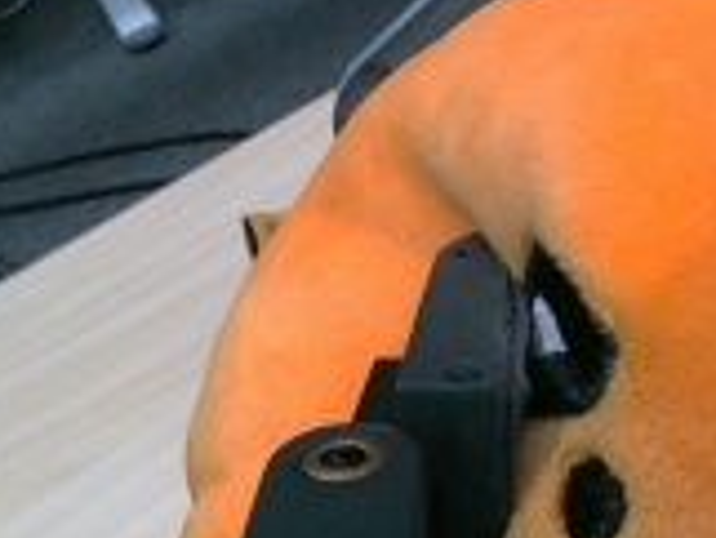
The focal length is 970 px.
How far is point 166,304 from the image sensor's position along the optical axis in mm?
428

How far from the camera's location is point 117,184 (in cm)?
151.6

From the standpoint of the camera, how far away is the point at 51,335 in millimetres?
435

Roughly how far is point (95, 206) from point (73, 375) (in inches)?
43.86

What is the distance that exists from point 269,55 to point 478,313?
1.595 metres

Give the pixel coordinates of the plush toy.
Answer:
[687,175]

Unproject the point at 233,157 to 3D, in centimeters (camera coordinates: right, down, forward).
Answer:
(-5.6, -5.3, 47.8)

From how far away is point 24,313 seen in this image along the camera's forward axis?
44.9 centimetres

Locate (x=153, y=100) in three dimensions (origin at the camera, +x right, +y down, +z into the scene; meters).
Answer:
(-0.312, -0.269, 1.630)

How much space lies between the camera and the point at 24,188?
1.567m

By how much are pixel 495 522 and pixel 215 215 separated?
0.392m

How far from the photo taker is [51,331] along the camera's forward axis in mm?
436

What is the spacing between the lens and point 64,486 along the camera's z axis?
383mm

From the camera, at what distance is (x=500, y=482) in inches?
2.84

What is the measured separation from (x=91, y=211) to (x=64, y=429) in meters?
1.131
